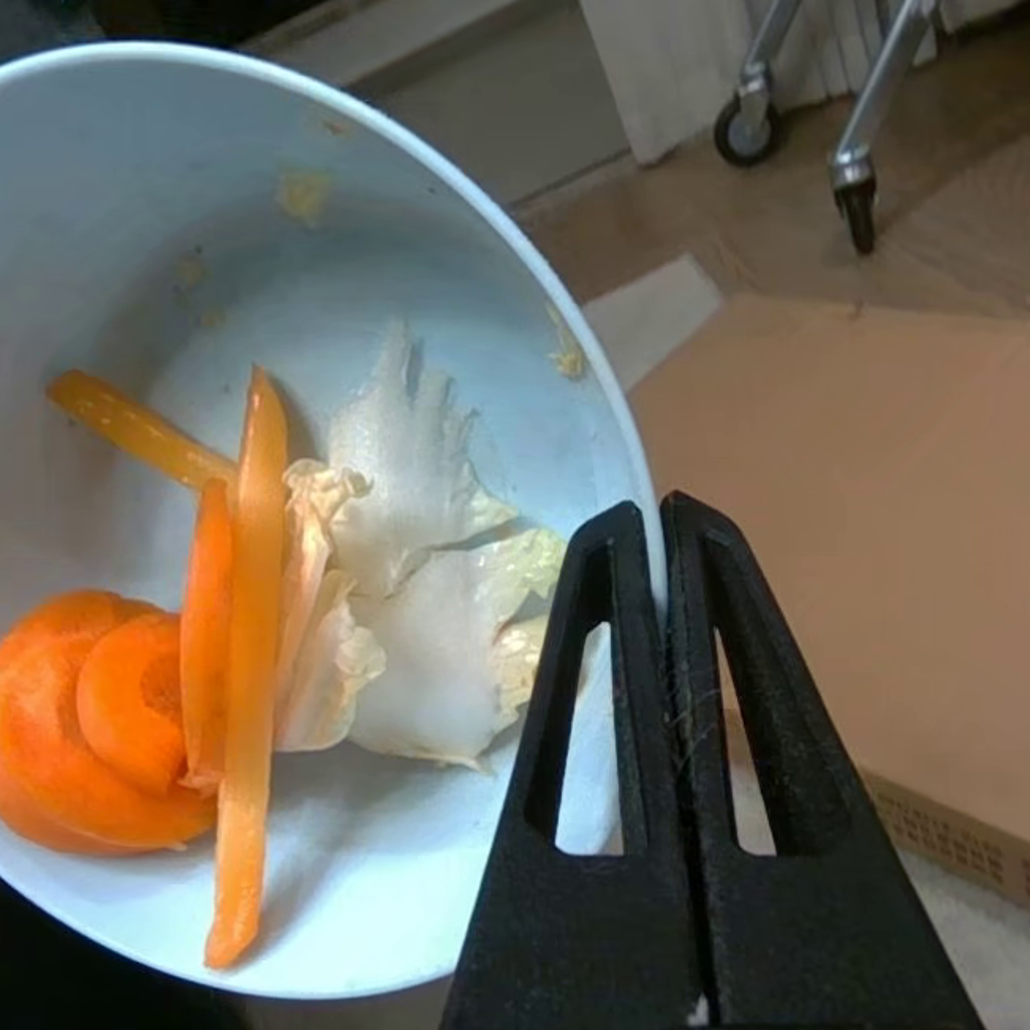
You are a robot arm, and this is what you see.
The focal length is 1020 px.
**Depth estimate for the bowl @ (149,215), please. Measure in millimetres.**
Approximately 150 millimetres

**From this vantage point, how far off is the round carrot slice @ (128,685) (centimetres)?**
Approximately 15.9 centimetres

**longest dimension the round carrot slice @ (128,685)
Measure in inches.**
Approximately 1.0 inches

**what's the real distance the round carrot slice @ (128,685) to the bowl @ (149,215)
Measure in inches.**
Approximately 2.8 inches

